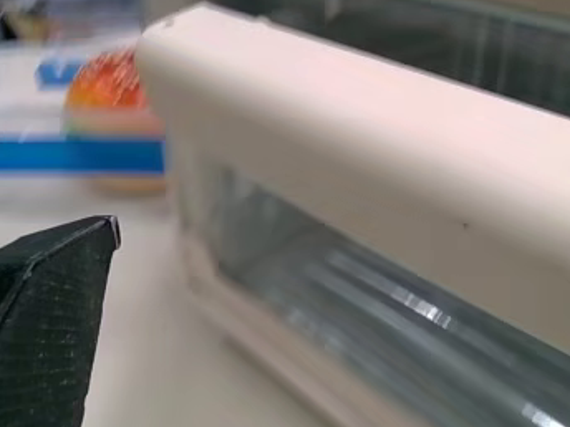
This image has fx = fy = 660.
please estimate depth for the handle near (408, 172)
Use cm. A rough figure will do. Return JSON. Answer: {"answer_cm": 10}
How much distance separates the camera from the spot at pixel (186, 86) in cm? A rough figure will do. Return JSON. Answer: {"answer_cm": 15}
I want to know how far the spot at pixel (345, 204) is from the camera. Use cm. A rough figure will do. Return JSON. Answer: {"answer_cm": 12}
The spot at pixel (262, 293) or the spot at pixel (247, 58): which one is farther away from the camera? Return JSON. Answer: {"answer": "spot at pixel (262, 293)"}
